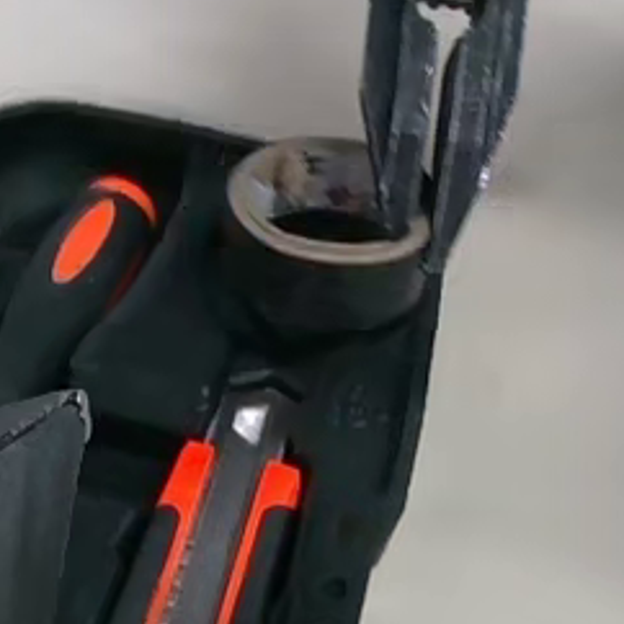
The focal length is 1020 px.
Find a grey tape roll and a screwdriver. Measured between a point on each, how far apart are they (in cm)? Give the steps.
Grey tape roll: at (315, 269), depth ≈ 22.8 cm
Screwdriver: at (86, 256), depth ≈ 25.1 cm
Gap in the image plane ≈ 5.8 cm
Depth gap = 25.1 − 22.8 = 2.3 cm
Straight-line distance = √(gap in the image plane² + depth gap²) = √(5.8² + 2.3²) = 6.2 cm
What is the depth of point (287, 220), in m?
0.249
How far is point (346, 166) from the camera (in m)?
0.256
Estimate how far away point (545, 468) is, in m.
0.250
